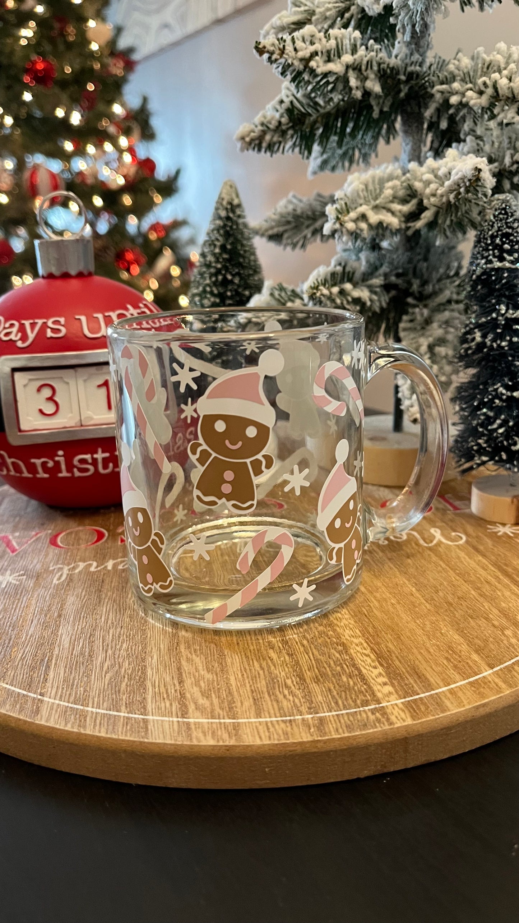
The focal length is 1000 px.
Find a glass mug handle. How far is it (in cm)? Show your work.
Location: (427, 445)
Endpoints: (410, 528), (414, 352)
Size in the image = √((414 − 410)² + (528 − 352)²) = 176 px
Actual size ≈ 6.0 cm
Depth = focal length × actual size ÷ size in the image = 1000 × 6.0 ÷ 176 = 34.1 cm
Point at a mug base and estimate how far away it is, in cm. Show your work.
Location: (249, 584)
Endpoints: (133, 582), (360, 570)
Size in the image = √((360 − 133)² + (582 − 570)²) = 227 px
Actual size ≈ 7.1 cm
Depth = focal length × actual size ÷ size in the image = 1000 × 7.1 ÷ 227 = 31.3 cm
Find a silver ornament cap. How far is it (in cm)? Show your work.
Location: (63, 247)
Endpoints: (54, 192), (68, 275)
Size in the image = √((68 − 54)² + (275 − 192)²) = 84 px
Actual size ≈ 3.4 cm
Depth = focal length × actual size ÷ size in the image = 1000 × 3.4 ÷ 84 = 40.5 cm
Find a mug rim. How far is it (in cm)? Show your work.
Location: (235, 336)
Endpoints: (108, 328), (363, 319)
Size in the image = √((363 − 108)² + (328 − 319)²) = 255 px
Actual size ≈ 7.8 cm
Depth = focal length × actual size ÷ size in the image = 1000 × 7.8 ÷ 255 = 30.6 cm
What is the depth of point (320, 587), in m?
0.31
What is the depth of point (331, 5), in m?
0.40
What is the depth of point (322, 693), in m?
0.28
